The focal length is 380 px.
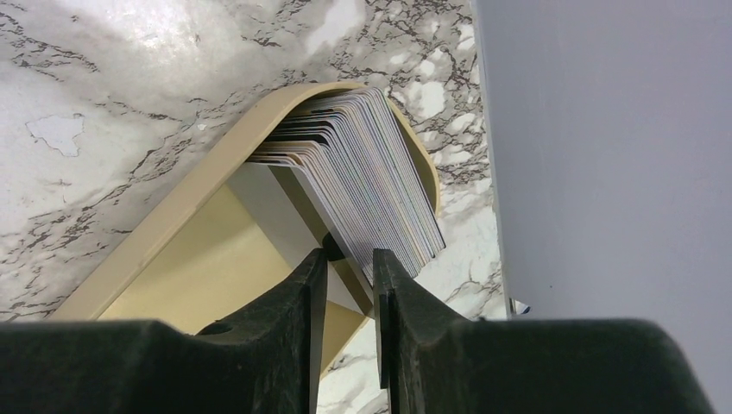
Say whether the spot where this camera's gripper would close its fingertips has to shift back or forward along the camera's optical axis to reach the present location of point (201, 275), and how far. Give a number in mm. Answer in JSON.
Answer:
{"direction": "forward", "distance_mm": 26}

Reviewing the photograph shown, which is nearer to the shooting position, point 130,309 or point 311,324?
point 311,324

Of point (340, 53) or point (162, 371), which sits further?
point (340, 53)

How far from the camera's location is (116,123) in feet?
0.466

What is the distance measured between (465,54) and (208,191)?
17.7 centimetres

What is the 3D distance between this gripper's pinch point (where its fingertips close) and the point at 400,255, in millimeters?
23

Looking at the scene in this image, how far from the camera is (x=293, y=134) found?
13.6 centimetres

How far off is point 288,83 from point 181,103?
0.156ft

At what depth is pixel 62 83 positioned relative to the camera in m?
0.130

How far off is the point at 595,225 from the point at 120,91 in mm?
298

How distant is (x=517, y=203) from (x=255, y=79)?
0.246 m

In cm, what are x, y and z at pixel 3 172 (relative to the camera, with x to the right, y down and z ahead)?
(-12.6, -1.3, 12.8)

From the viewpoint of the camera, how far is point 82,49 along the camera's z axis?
13.1 centimetres

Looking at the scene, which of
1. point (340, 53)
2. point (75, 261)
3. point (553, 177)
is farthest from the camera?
point (553, 177)

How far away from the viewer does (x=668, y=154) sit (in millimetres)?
207

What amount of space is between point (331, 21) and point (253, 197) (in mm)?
92

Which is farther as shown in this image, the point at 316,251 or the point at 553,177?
the point at 553,177

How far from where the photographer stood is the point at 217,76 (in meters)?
0.157

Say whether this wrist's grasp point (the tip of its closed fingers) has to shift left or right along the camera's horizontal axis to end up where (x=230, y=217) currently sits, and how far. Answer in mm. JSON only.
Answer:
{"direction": "left", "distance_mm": 58}

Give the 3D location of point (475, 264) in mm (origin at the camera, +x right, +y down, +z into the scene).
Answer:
(84, 43, 294)

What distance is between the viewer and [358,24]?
185 millimetres

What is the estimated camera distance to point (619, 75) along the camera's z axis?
0.206m

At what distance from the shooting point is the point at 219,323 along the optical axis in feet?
0.245

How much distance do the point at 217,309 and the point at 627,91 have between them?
9.79 inches

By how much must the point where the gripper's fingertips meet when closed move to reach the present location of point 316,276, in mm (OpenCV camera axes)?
(-9, 1, -38)

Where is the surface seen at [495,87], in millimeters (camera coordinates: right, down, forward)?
(95, -91, 279)

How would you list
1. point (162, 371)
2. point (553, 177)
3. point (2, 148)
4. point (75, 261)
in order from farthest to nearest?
point (553, 177)
point (75, 261)
point (2, 148)
point (162, 371)
